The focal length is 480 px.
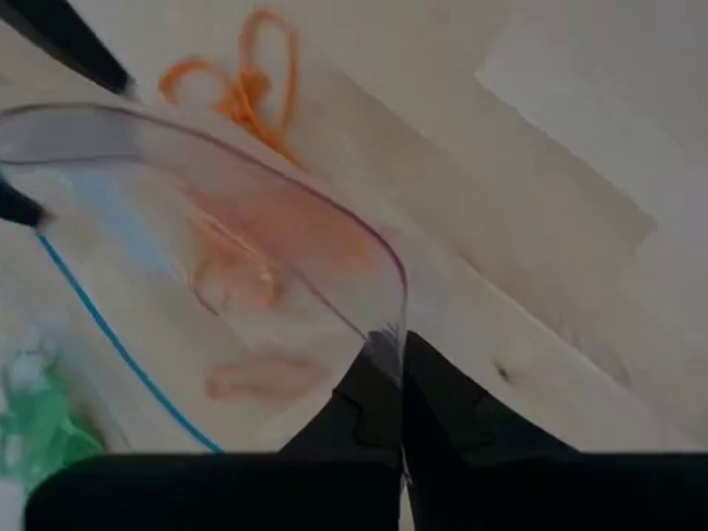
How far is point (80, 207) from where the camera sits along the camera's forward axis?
30.7cm

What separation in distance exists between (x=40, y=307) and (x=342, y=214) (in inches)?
8.29

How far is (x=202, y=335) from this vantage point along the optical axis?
303 mm

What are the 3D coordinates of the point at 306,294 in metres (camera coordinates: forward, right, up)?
(0.294, -0.029, -0.018)

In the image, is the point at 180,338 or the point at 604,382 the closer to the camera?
the point at 604,382

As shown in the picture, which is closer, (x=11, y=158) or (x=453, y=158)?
(x=453, y=158)

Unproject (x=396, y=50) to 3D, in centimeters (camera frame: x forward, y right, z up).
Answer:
(27.9, 2.5, 12.5)

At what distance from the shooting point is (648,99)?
0.266m

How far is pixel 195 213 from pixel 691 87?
297 mm

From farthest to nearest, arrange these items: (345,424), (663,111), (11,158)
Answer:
(11,158) > (663,111) > (345,424)

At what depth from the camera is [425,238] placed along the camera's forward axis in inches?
11.19

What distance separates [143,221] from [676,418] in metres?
0.344

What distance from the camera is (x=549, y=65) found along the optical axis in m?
0.271

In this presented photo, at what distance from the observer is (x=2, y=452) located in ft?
1.061

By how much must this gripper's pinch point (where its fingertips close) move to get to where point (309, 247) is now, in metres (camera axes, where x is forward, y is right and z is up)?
(0.183, -0.039, 0.031)

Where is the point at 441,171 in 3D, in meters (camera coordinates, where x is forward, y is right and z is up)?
(0.281, 0.052, 0.055)

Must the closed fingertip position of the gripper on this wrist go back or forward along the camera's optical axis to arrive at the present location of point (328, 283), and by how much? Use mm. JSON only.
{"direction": "forward", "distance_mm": 183}

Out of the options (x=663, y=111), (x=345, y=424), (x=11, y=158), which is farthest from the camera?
(x=11, y=158)

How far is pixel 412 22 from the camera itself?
0.277m

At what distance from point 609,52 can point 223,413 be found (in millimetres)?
316

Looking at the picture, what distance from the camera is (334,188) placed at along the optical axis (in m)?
0.288

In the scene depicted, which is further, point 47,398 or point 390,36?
point 47,398

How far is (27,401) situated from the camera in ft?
1.039

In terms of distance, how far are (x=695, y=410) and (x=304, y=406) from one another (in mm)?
232

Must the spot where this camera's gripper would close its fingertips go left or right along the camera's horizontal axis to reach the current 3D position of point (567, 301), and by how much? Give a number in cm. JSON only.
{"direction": "right", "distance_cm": 11.4}

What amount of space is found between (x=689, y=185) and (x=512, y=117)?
107 mm

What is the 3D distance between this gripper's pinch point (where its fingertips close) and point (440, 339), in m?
0.184
